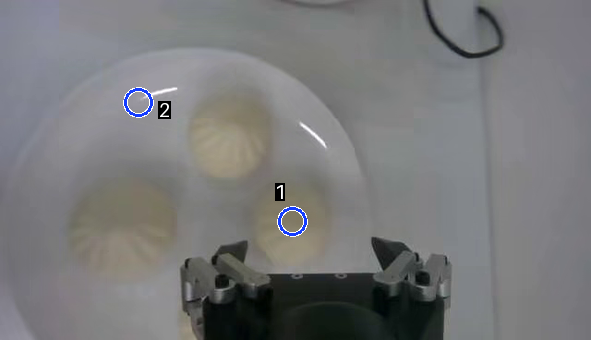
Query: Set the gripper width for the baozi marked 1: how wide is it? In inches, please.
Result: 3.3
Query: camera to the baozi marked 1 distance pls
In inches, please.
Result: 13.1
